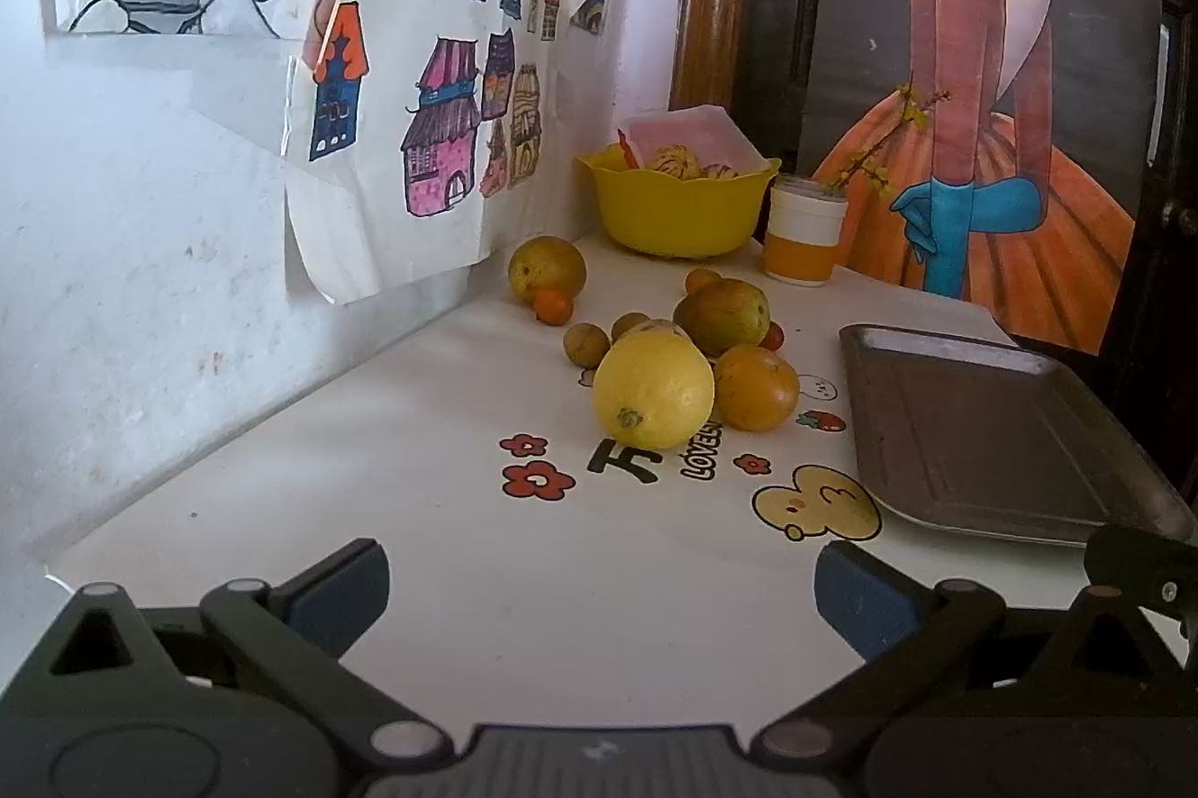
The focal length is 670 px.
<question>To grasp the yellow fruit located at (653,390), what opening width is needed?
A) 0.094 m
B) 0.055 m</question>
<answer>B)</answer>
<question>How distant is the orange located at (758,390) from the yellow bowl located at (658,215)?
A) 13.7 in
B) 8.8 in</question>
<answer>A)</answer>
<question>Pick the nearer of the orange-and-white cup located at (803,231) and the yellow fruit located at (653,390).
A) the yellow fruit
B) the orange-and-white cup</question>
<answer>A)</answer>
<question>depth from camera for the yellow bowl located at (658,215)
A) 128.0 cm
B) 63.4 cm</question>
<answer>B)</answer>
